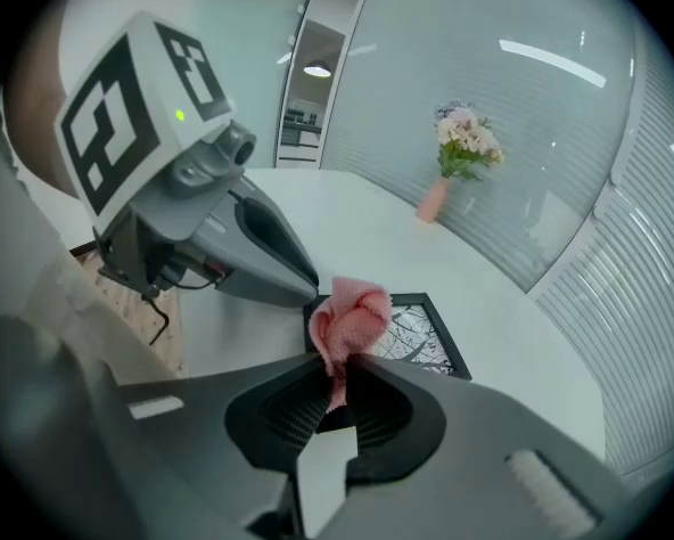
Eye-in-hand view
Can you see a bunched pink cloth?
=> yep
